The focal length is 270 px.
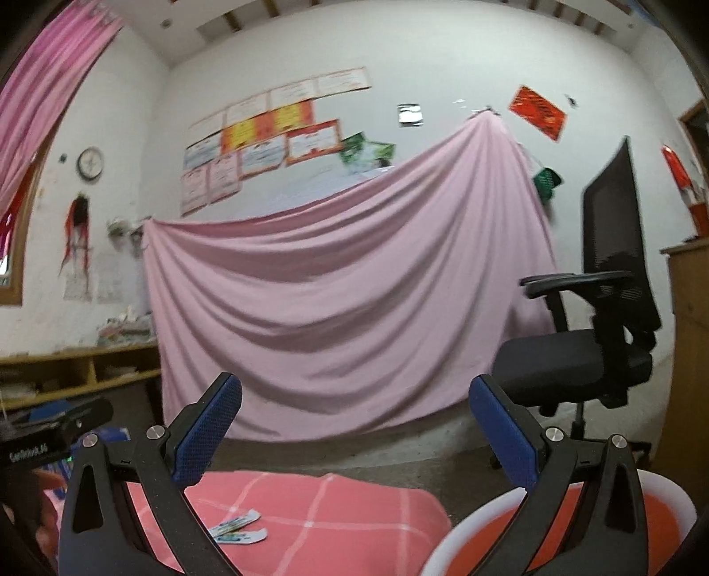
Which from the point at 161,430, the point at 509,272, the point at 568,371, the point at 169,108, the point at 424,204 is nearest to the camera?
the point at 161,430

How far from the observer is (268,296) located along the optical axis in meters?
1.054

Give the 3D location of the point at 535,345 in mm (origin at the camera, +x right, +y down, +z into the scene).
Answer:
(533, 148, 654)

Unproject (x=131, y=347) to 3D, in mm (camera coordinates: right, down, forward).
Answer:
(-908, 216, 832)

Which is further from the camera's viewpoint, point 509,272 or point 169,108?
point 169,108

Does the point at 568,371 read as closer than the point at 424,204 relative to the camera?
Yes

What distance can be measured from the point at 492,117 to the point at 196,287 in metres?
1.606

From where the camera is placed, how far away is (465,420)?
0.972 m

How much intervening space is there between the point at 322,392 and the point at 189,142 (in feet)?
5.217

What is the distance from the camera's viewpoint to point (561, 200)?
946mm

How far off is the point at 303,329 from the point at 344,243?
1.182 feet

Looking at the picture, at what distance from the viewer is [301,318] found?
39.58 inches

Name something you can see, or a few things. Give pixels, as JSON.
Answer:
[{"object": "wooden cabinet", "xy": [691, 354]}]

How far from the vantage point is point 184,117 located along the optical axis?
1273 mm

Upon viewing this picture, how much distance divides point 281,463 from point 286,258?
0.940 metres

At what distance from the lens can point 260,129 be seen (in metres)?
1.177

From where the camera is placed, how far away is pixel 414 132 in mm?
1065

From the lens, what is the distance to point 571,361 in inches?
17.12
